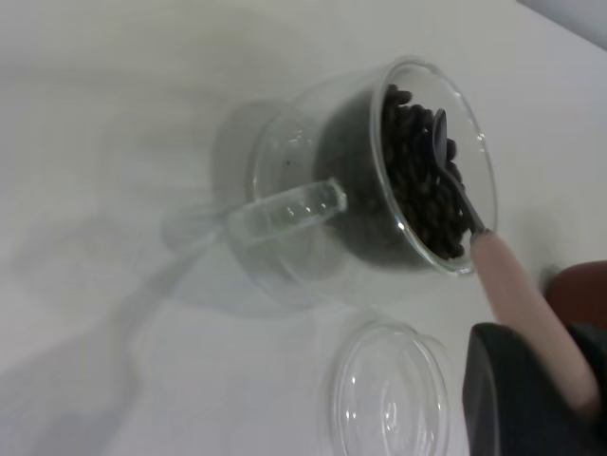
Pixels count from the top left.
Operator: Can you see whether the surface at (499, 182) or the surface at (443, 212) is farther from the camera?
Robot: That would be the surface at (499, 182).
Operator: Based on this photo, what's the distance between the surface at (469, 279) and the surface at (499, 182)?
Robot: Best guess: 10.6 cm.
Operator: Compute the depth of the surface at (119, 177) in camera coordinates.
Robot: That's 21.7 cm.
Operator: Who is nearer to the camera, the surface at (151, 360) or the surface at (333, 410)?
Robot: The surface at (151, 360) is nearer.
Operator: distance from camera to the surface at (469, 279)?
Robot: 38.8 cm, roughly.
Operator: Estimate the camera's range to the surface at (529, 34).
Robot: 57.6 cm.
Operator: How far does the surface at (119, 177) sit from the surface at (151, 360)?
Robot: roughly 6.8 cm
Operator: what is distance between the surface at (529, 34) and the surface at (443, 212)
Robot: That's roughly 42.5 cm.
